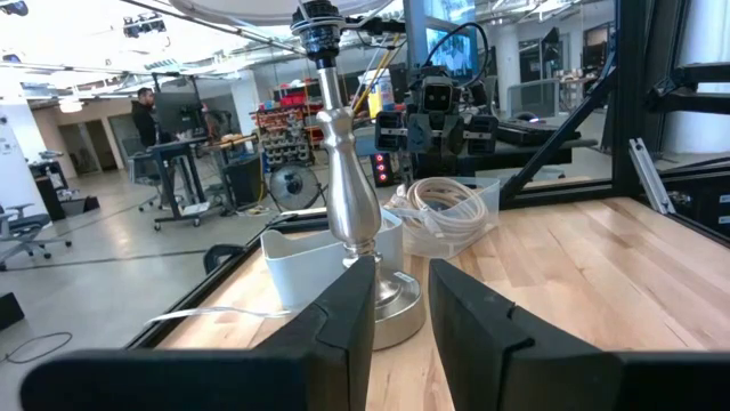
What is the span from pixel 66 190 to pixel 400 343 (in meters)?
6.632

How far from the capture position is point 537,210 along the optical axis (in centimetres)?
70.5

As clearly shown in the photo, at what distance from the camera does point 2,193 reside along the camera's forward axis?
14.453 ft

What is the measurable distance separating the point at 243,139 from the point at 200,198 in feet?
3.361

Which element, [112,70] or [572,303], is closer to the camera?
[572,303]

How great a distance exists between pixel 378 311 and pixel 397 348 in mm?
45

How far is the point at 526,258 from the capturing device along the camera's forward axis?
0.528 metres

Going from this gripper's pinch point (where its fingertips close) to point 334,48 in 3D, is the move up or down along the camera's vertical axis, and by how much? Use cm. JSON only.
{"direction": "up", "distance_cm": 17.7}

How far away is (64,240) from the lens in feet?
14.988

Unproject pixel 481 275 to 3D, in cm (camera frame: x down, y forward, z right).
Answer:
(8.9, 50.1, 15.4)

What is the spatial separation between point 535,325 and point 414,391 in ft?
0.972

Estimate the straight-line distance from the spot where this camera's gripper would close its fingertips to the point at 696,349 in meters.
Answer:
0.357

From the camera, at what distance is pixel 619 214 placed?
62.8 cm

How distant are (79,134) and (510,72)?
6.089 meters

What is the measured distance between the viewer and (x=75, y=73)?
4.935 meters

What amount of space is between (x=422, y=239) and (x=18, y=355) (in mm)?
2956

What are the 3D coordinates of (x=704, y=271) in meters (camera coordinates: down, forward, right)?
(0.071, 0.425, 0.391)

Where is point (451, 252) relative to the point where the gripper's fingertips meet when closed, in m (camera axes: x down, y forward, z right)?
(0.047, 0.461, 0.118)

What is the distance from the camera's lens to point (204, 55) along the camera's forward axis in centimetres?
482.2

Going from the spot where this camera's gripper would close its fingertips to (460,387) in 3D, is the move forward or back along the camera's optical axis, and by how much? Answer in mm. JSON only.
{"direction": "back", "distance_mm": 30}

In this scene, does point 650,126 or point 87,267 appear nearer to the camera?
point 650,126

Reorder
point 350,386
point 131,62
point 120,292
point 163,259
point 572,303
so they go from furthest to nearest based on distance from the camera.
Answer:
1. point 131,62
2. point 163,259
3. point 120,292
4. point 572,303
5. point 350,386

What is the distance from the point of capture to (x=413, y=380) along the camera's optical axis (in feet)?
1.109

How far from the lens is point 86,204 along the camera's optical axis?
5.405 meters

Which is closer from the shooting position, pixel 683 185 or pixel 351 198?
pixel 351 198

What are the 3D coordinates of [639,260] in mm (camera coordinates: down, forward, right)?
(65, 471, 349)

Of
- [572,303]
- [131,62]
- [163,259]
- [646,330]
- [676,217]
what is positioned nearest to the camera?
[646,330]
